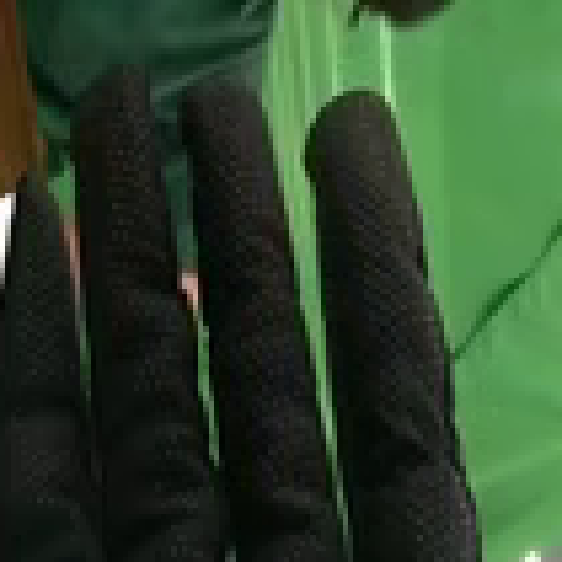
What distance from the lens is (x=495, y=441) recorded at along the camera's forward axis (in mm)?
1513

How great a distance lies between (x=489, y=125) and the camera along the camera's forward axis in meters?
1.391

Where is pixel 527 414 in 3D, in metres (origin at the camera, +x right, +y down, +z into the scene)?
(0.604, 0.188, 1.507)

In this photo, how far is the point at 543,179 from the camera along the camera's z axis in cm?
141.7

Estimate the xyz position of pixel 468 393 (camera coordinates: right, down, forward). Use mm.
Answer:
(454, 157, 1490)

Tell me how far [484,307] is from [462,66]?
12.59 inches

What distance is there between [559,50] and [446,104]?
250mm

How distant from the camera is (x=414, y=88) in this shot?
1364 mm

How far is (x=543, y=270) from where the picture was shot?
1.450 meters

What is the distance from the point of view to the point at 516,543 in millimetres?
1560

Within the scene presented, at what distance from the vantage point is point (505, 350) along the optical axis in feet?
4.849

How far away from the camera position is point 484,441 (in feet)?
4.960

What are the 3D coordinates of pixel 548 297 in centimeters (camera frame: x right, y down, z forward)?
(62.8, 2.5, 146.2)

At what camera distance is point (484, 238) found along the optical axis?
4.690 ft

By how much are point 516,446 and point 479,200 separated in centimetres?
37.5
